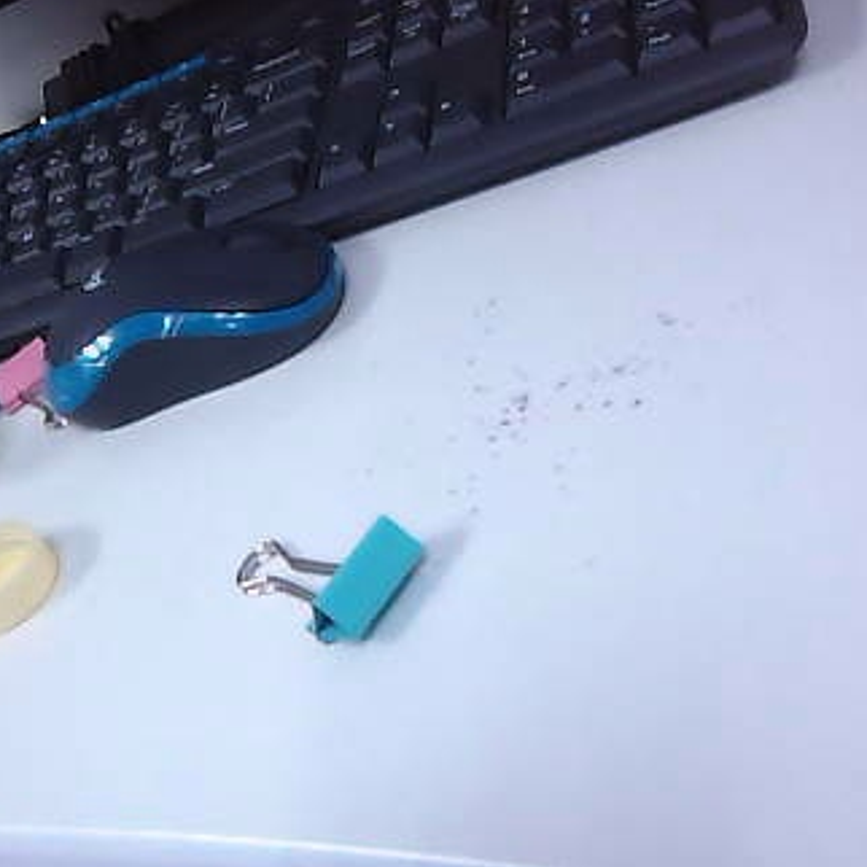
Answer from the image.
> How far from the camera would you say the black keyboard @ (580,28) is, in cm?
Roughly 36.6 cm.
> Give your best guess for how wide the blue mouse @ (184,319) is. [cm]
Probably around 4.4 cm.
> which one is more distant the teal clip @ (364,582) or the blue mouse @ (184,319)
It would be the blue mouse.
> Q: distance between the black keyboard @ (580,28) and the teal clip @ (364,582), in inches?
The distance is about 8.1 in.
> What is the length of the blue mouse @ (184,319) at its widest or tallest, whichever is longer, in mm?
Roughly 90 mm at its longest.
